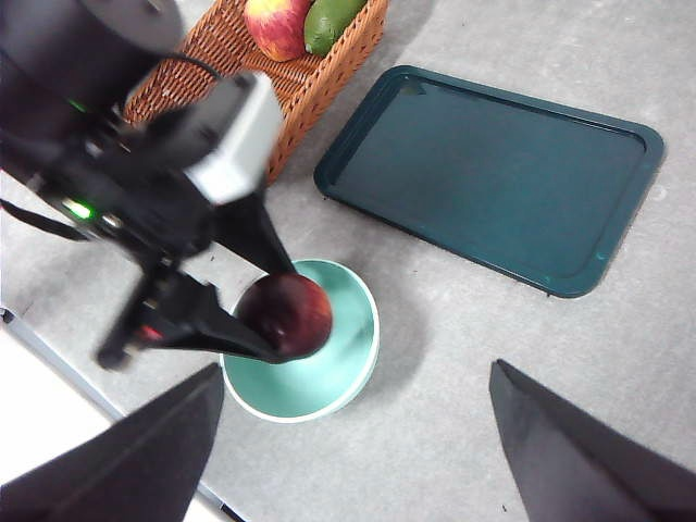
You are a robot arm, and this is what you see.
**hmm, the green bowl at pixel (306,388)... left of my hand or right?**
left

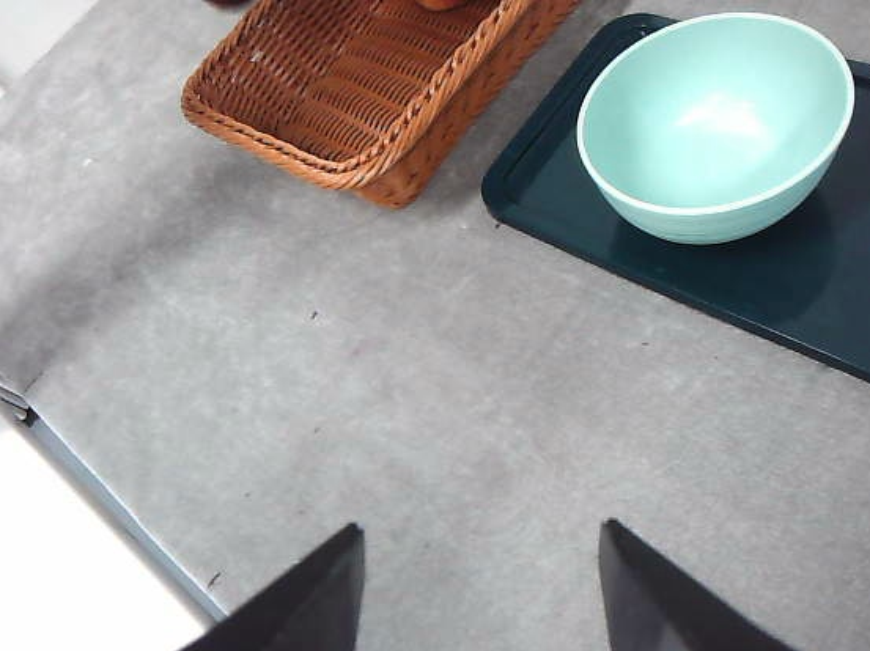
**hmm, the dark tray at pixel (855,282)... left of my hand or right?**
right

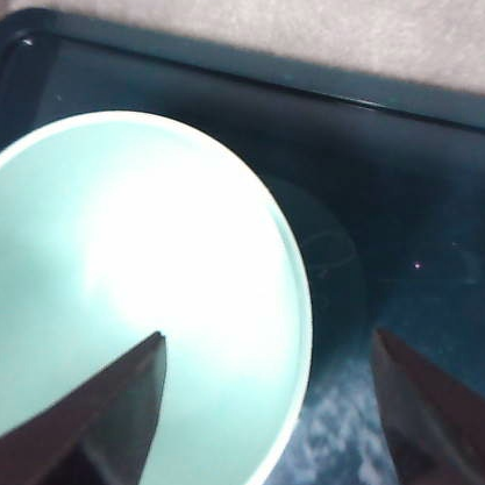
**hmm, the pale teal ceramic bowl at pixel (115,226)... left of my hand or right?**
left

